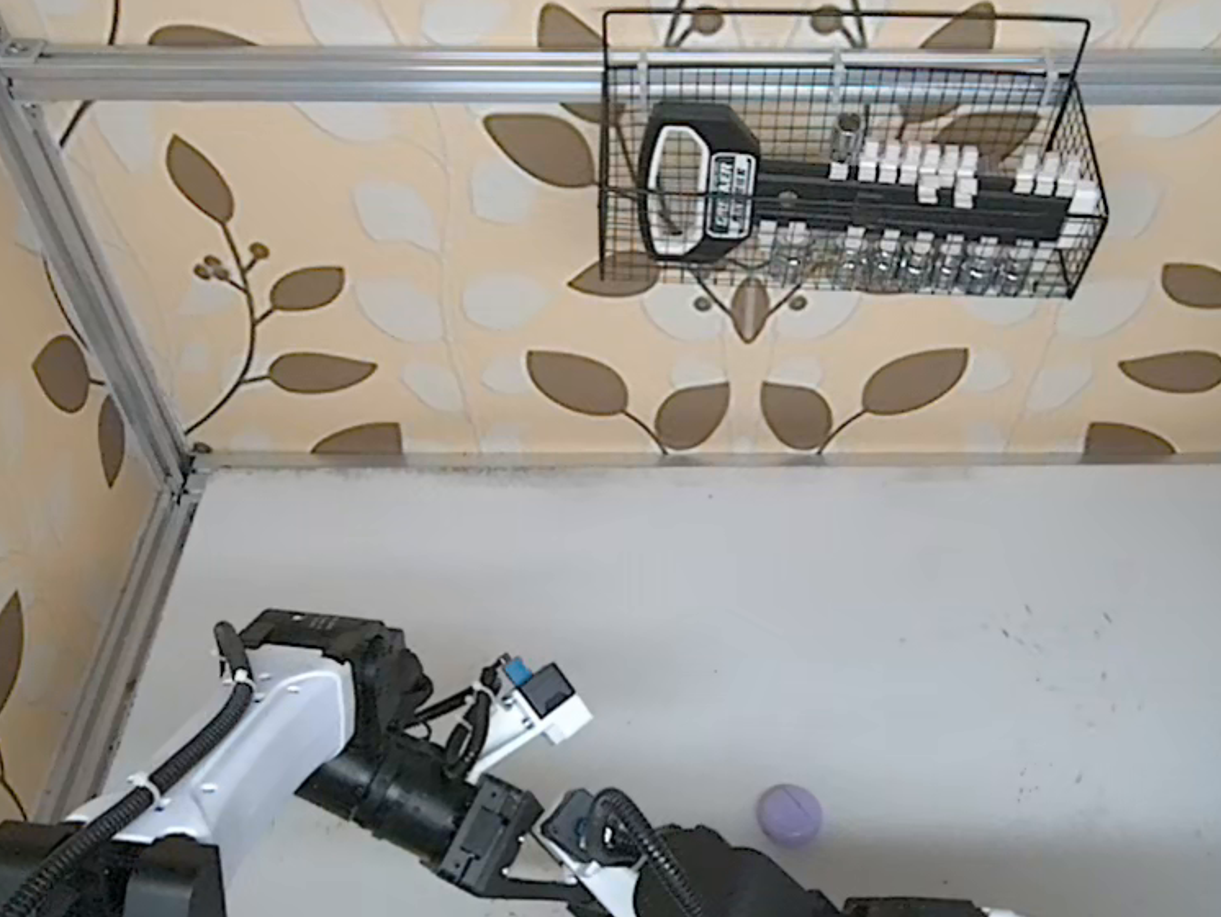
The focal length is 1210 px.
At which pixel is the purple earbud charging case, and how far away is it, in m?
(788, 814), 0.967 m
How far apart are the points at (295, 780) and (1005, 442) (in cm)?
87.6
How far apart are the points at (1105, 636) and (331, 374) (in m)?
0.78
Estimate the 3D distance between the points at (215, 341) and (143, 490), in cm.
18.7
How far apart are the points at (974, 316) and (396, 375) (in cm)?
55.9
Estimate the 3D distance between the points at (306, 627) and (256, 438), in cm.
64.5
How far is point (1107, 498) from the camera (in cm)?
120.6
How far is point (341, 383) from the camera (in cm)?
119.8
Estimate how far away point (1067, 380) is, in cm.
118.3
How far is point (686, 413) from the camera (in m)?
1.22
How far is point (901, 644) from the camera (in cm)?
108.5
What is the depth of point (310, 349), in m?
1.16
